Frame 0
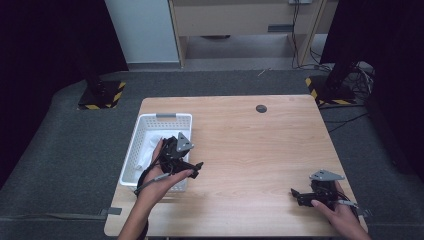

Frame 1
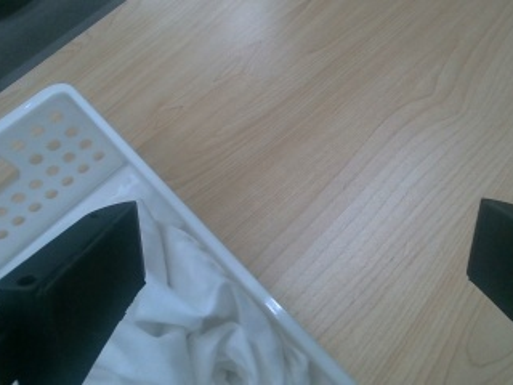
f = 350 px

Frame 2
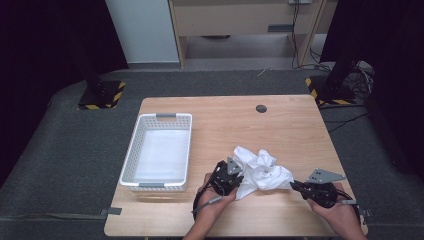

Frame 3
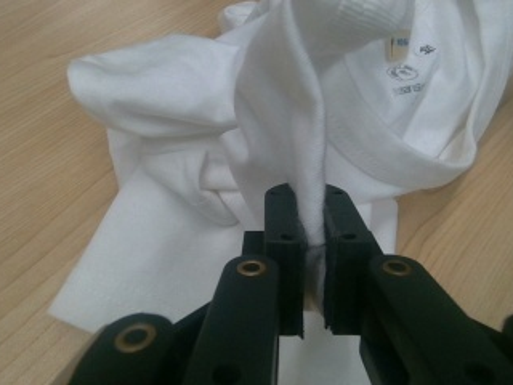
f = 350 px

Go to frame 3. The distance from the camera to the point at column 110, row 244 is 15 cm.
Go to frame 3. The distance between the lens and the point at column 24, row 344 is 14 cm.
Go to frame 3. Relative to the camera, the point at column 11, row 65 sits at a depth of 22 cm.
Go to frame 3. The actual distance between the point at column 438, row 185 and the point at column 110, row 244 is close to 15 cm.
